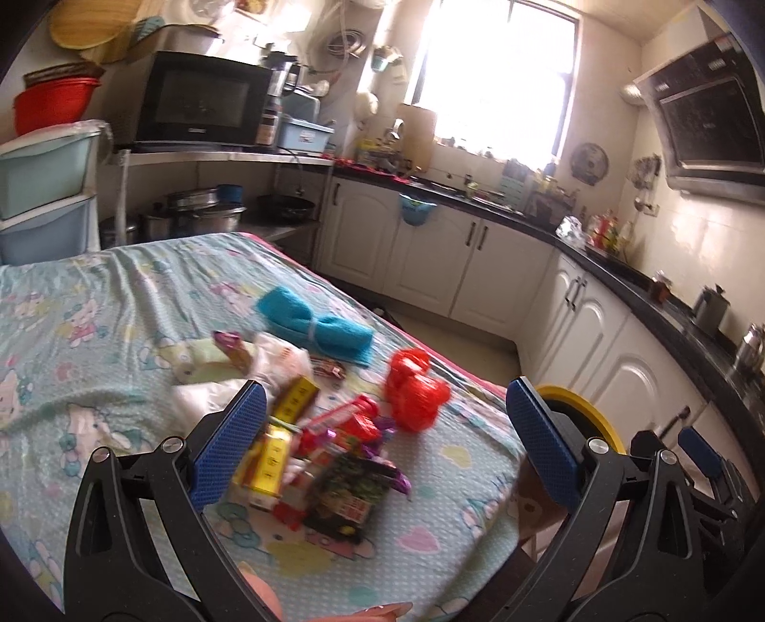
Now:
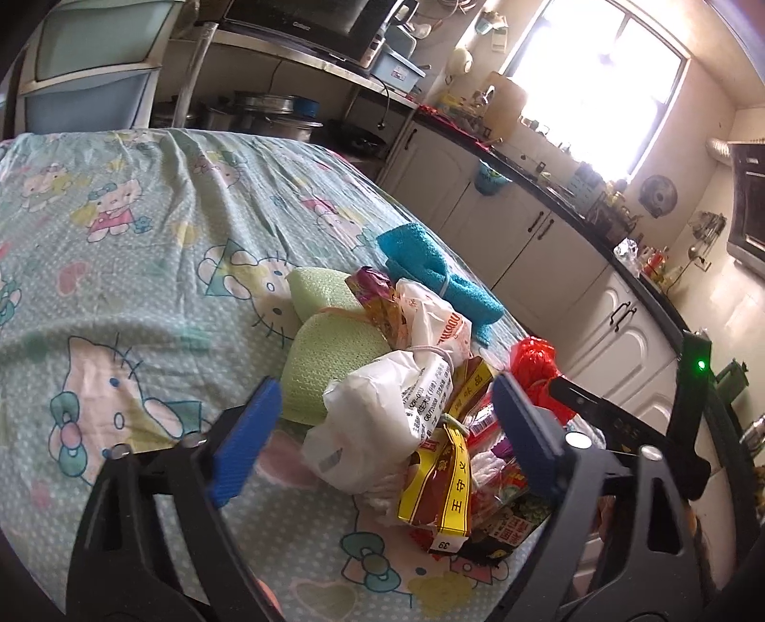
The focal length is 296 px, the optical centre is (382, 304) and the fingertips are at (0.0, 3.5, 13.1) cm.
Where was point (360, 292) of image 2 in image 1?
[223, 348]
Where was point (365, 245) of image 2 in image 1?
[257, 312]
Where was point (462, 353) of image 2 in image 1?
[286, 374]
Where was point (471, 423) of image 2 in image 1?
[309, 424]
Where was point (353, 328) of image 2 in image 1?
[218, 373]
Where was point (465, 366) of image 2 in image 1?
[290, 383]
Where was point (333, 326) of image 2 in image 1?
[206, 373]
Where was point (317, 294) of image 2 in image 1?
[201, 355]
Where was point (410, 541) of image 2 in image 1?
[270, 514]
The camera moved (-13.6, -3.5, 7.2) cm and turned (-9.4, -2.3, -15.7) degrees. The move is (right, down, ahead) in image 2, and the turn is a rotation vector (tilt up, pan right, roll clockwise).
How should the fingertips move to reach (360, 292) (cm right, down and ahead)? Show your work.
In image 1: (223, 348)
Lens distortion: too large to triangulate
Depth ≈ 19.8 cm
Right of the camera = (x − centre x) × depth ÷ focal length = (360 − 382) × 19.8 ÷ 296 = -1.5 cm
Down from the camera = (y − centre y) × depth ÷ focal length = (292 − 304) × 19.8 ÷ 296 = -0.8 cm
Offset = (right, down, depth) − fingertips = (-1.5, -0.8, 19.8) − (0.0, 3.5, 13.1) = (-1.5, -4.3, 6.7) cm
Would the fingertips close on that exact spot? no
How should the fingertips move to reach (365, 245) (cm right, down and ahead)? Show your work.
In image 1: (257, 312)
Lens distortion: too large to triangulate
Depth ≈ 33.8 cm
Right of the camera ≈ -2.0 cm
Down from the camera ≈ -6.9 cm
Offset = (right, down, depth) − fingertips = (-2.0, -6.9, 33.8) − (0.0, 3.5, 13.1) = (-2.0, -10.4, 20.7) cm
Would the fingertips close on that exact spot? no
